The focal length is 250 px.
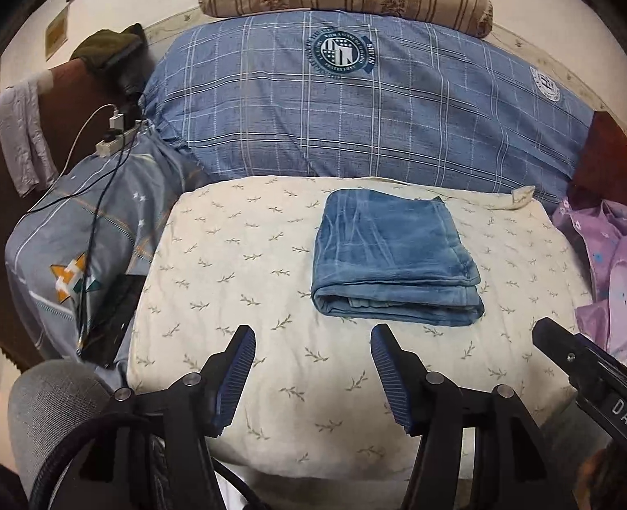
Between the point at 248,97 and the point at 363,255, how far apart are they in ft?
1.850

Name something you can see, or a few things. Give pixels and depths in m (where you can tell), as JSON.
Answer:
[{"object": "blue denim pants", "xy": [391, 254], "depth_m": 0.341}, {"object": "power strip", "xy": [114, 145], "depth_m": 0.540}, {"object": "cream leaf-print cushion", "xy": [235, 271], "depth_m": 0.414}, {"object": "blue plaid duvet", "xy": [370, 106], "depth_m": 0.544}, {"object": "grey-blue pillow", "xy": [83, 238]}]

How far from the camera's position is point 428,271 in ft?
1.017

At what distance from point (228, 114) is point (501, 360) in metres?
0.842

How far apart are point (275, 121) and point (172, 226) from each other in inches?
14.77

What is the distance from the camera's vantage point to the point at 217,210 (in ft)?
1.734

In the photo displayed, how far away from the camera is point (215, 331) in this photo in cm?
33.0

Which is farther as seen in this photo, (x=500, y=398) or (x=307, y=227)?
(x=307, y=227)

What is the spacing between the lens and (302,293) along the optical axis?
1.249ft

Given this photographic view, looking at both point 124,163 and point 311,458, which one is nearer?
point 311,458

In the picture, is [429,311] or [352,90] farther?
[352,90]

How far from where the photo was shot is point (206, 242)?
463 mm

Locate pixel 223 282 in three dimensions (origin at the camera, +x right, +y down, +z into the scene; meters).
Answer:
(-0.147, 0.044, 0.396)

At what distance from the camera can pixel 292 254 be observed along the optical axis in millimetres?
445

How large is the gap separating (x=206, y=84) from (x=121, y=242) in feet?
1.708

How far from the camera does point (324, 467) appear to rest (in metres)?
0.213

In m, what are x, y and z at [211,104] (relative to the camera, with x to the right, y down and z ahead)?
(-0.298, -0.447, 0.611)

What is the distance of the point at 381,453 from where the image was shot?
22.2cm
